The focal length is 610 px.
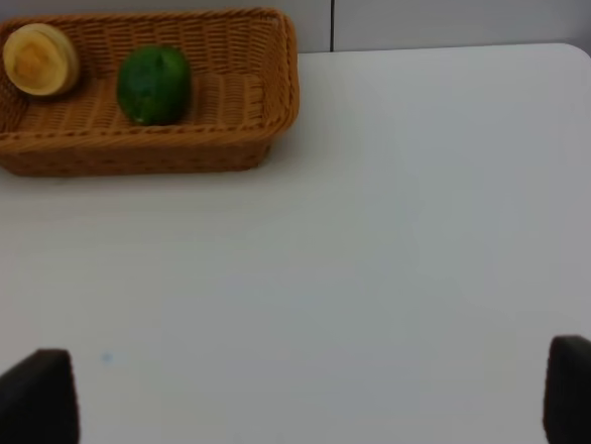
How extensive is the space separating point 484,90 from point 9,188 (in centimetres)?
46.6

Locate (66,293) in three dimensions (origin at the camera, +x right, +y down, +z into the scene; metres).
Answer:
(-0.173, 0.054, 0.460)

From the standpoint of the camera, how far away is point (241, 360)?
418 mm

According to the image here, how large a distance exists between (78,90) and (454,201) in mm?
396

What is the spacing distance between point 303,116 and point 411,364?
0.29 meters

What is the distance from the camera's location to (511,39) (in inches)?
26.75

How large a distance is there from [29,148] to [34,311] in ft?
0.42

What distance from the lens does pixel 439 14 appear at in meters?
0.65

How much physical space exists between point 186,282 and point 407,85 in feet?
1.06

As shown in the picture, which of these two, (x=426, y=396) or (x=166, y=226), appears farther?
(x=166, y=226)

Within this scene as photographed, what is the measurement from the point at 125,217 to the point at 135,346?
12.9cm

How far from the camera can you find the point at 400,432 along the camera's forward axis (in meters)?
0.38

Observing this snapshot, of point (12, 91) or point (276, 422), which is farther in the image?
point (12, 91)

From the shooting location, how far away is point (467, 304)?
44.6 centimetres

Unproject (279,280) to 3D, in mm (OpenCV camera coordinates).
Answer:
(-12, 44, 465)

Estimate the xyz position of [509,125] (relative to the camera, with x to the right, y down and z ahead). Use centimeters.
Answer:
(20.5, -9.2, 58.7)

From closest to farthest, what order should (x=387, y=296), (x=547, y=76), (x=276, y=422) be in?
(x=276, y=422) < (x=387, y=296) < (x=547, y=76)

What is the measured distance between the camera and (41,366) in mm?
107

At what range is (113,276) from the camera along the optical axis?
18.50 inches

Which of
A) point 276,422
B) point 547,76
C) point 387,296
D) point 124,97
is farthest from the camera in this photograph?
point 547,76

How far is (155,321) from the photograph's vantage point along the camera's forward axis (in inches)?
17.35

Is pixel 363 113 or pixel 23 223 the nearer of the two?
pixel 23 223

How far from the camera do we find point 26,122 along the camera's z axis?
1.958 feet
